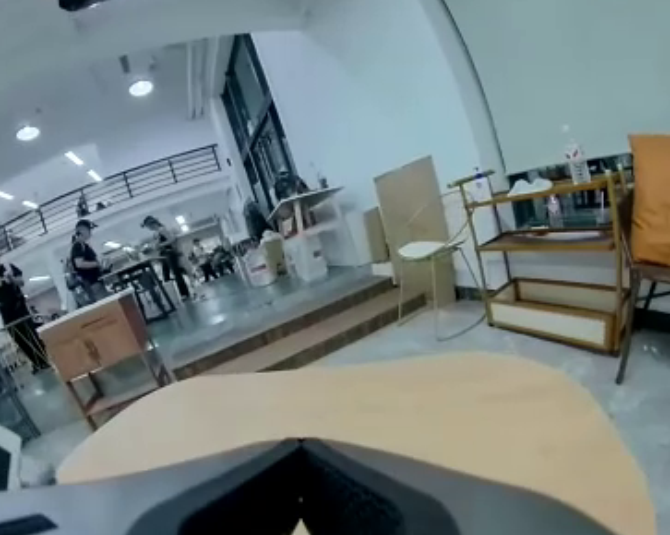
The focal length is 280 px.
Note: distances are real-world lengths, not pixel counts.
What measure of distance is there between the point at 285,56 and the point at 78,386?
3.71m

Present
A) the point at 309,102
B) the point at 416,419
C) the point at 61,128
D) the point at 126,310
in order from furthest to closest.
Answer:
the point at 61,128 > the point at 309,102 > the point at 126,310 > the point at 416,419

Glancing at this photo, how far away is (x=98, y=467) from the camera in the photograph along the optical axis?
0.34 meters

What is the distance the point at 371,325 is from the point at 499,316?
0.77m

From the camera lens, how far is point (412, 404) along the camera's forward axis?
39.2 centimetres

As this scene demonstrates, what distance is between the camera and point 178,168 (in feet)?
14.14

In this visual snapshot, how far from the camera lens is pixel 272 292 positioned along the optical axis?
2.61m

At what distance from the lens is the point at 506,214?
161.2cm

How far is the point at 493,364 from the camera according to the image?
427mm

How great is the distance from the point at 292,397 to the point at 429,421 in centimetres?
26.0

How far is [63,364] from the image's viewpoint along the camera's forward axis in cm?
116.7

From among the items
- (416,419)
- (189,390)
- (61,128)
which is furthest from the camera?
(61,128)

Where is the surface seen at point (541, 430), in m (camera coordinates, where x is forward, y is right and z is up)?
(0.269, 0.259, -0.188)

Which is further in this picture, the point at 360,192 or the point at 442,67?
the point at 360,192

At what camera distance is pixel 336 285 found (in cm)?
239.6

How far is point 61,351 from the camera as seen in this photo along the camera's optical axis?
3.830 feet

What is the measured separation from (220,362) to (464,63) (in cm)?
241.9

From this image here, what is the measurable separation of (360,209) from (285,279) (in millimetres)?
1154

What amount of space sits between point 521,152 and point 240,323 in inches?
86.63

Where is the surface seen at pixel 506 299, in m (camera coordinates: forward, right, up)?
(1.458, 0.966, -0.160)

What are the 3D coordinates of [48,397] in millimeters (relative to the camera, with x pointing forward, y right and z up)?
(1331, -2175, -944)

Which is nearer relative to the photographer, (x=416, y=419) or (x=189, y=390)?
(x=416, y=419)

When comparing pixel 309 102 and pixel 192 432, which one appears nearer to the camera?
pixel 192 432
